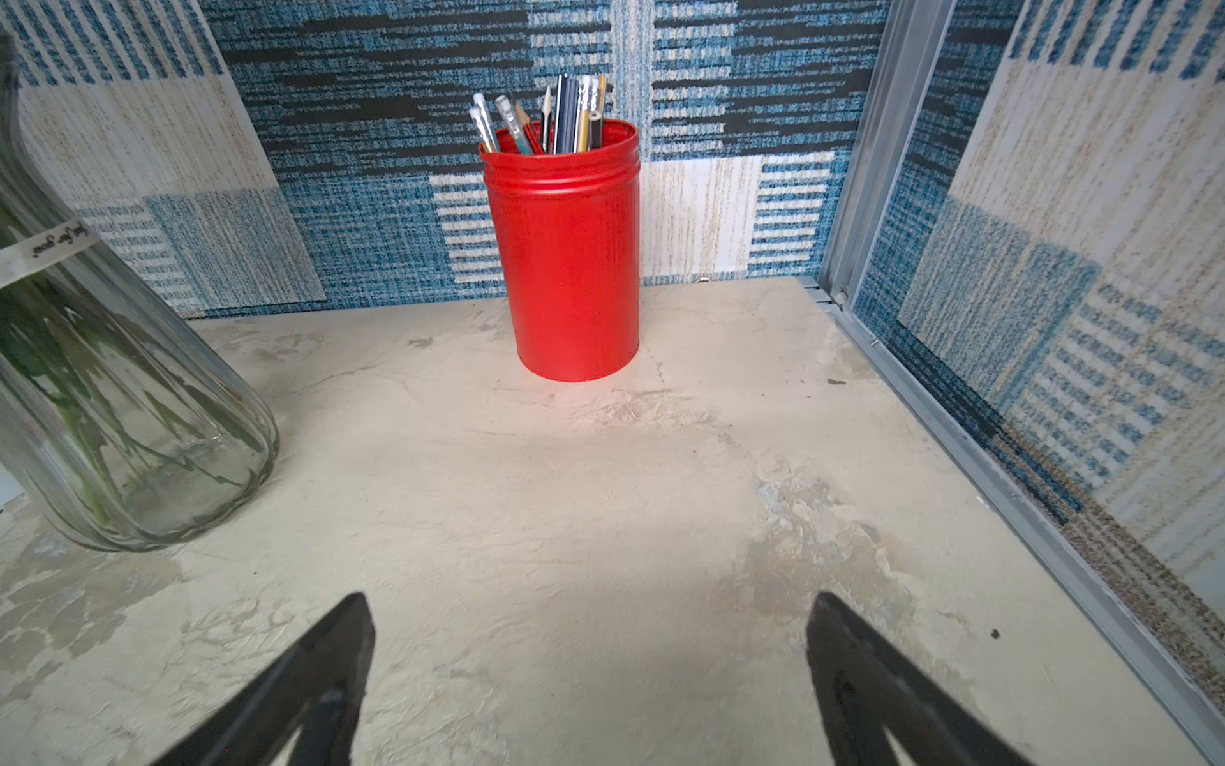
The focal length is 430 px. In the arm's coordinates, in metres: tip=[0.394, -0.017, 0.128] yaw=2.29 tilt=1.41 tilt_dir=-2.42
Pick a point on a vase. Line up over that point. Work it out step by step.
Vase: pixel (138, 437)
Spot straight below the gripper: below the image
Error right in the image ≈ -0.229 m
Error up in the image ≈ 0.103 m
Image right, in the arm's axes = (cos(yaw), sin(yaw)) = (cos(2.29), sin(2.29)) = (-0.659, 0.752)
Image up, in the arm's axes = (-sin(yaw), cos(yaw)) = (-0.752, -0.659)
Move = error right * image right + error up * image up = -0.229 * (-0.659, 0.752) + 0.103 * (-0.752, -0.659) = (0.073, -0.240) m
Target = tip + move = (0.394, -0.017) + (0.073, -0.240) = (0.467, -0.257) m
Distance to move = sqrt(0.073^2 + (-0.240)^2) = 0.251 m
Already lined up (within 0.02 m)? 0.251 >= 0.02, so no
